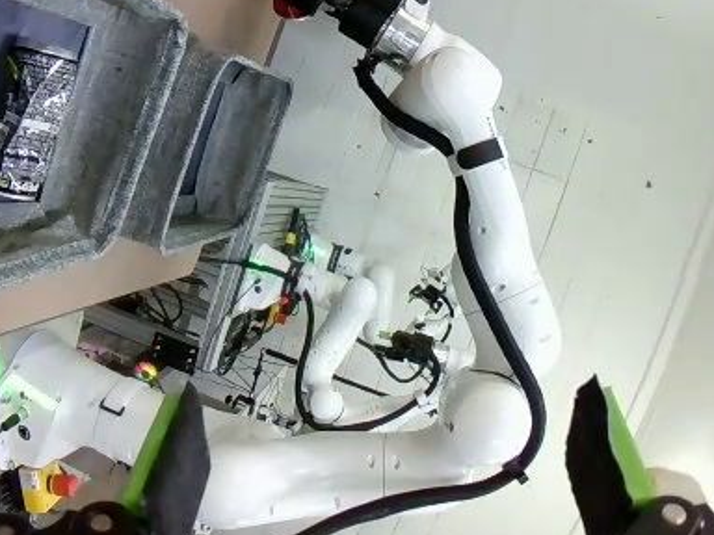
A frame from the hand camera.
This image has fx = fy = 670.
Input: From the camera's viewpoint, is point [687, 424] closer in than point [515, 80]?
Output: Yes
Input: What is the Euclidean distance between point [694, 431] and point [687, 424]?
Output: 0.12 m
Input: what depth is point [369, 301] at
Output: 2.02 m
Input: Point [694, 431] — depth?
Output: 2.90 m
